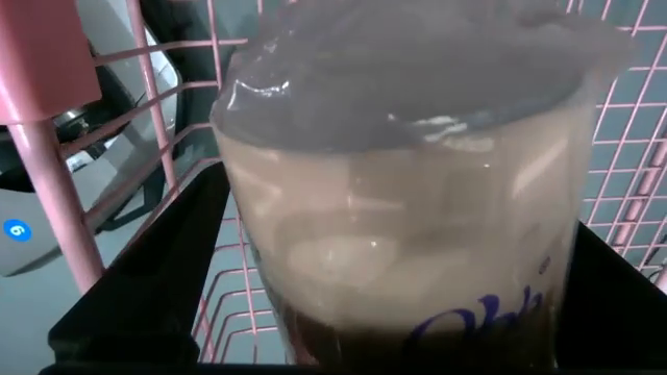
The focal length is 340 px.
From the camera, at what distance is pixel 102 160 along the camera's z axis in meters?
0.569

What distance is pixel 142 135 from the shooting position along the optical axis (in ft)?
1.801

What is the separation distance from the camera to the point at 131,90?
0.520m

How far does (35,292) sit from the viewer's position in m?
0.727

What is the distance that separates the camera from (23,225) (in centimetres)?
62.1

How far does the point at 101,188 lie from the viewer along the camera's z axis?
0.585m

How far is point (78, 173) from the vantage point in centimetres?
59.1

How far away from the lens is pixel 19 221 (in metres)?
0.618

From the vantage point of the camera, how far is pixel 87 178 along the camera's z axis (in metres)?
0.586
